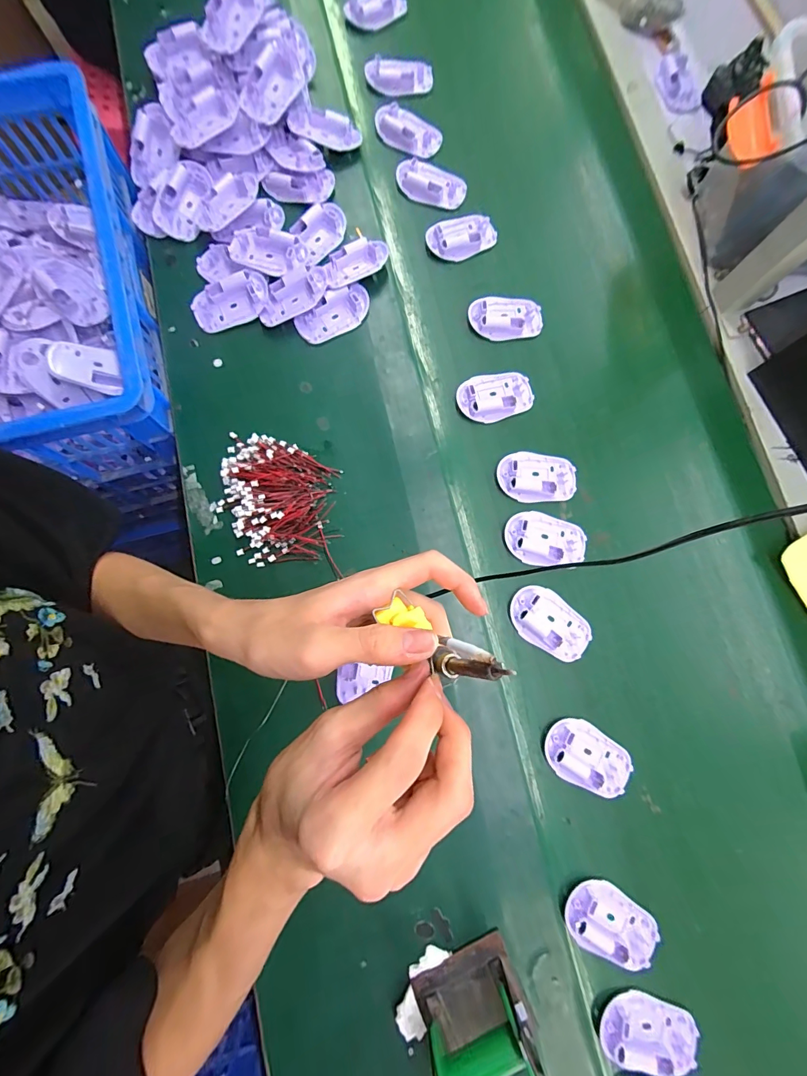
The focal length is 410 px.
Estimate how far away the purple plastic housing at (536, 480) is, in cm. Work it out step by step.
Endpoints: (496, 477), (576, 477)
Physical size ~ 9.8 cm
Size in the image = 576 - 496 = 80 px
Distance from the camera = focal length * physical size / size in the image = 410 * 9.8 / 80 = 50.2 cm
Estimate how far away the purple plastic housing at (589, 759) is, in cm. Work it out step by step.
Endpoints: (547, 732), (627, 785)
Physical size ~ 10.3 cm
Size in the image = sqrt((627 - 547)**2 + (785 - 732)**2) = 96 px
Distance from the camera = focal length * physical size / size in the image = 410 * 10.3 / 96 = 44.0 cm
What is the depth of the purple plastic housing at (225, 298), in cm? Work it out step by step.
Endpoints: (193, 316), (268, 284)
Physical size ~ 10.2 cm
Size in the image = sqrt((268 - 193)**2 + (316 - 284)**2) = 82 px
Distance from the camera = focal length * physical size / size in the image = 410 * 10.2 / 82 = 51.0 cm
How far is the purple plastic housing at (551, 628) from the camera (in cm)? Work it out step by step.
Endpoints: (512, 598), (587, 647)
Physical size ~ 10.2 cm
Size in the image = sqrt((587 - 512)**2 + (647 - 598)**2) = 90 px
Distance from the camera = focal length * physical size / size in the image = 410 * 10.2 / 90 = 46.5 cm
